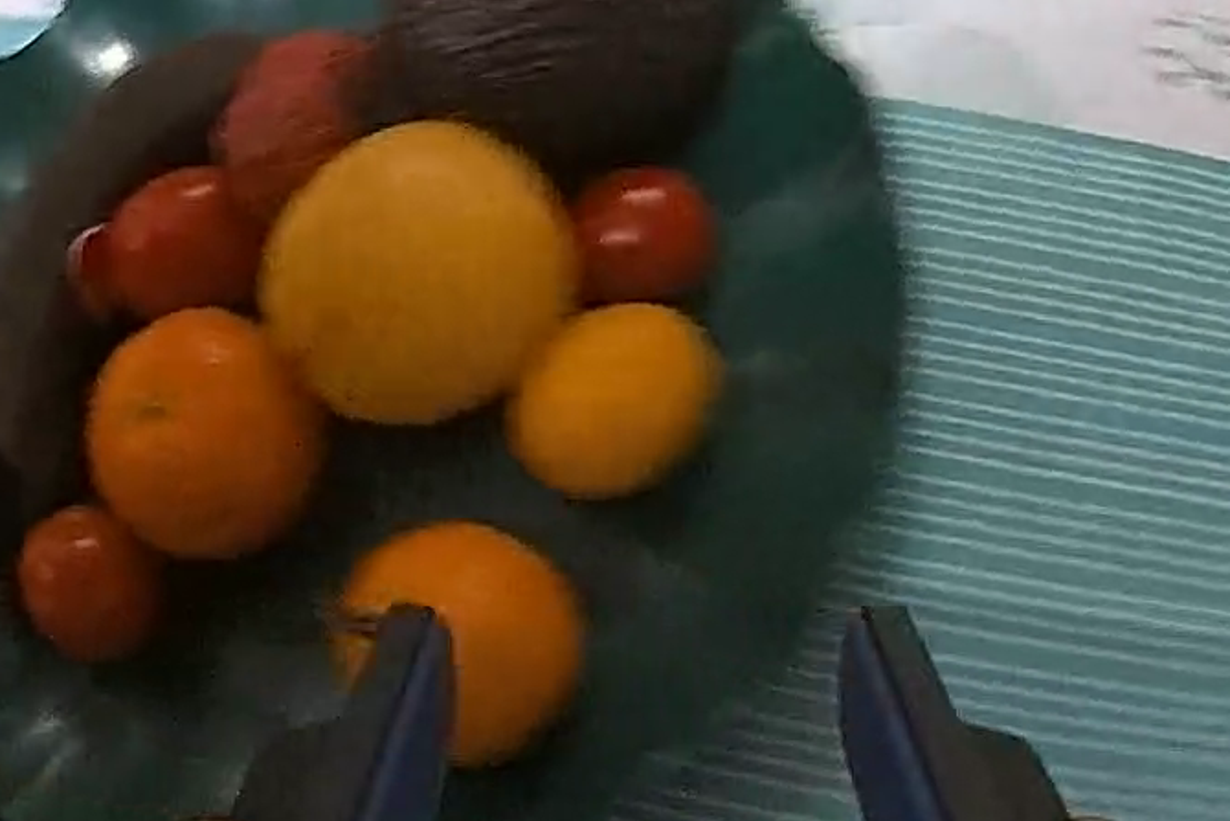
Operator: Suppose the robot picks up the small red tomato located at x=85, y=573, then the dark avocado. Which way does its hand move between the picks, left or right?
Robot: Right.
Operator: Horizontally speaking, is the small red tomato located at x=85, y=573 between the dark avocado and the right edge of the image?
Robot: No.
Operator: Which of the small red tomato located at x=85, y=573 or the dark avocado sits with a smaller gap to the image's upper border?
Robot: The dark avocado.
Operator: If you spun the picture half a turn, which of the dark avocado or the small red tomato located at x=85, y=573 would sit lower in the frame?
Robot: The dark avocado.
